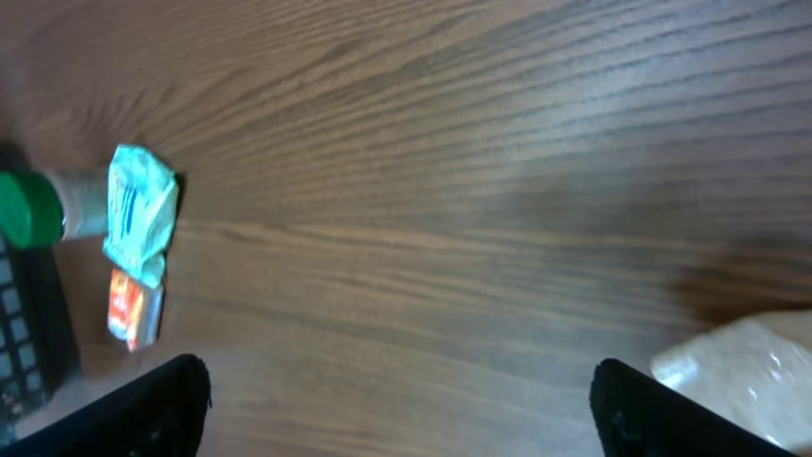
> How should I move, left or right, to get my gripper in line with the lid?
left
> Is the small orange packet seen at <133, 309> at a distance of less than 7 inches from the tips of the gripper fingers? Yes or no?
no
> What's the straight-line gap from fingertip to the teal wipes packet seen at <142, 185>? Use inches. Number only.
13.8
> would 4 inches of forward travel leave the gripper short of the lid
Yes or no?
yes
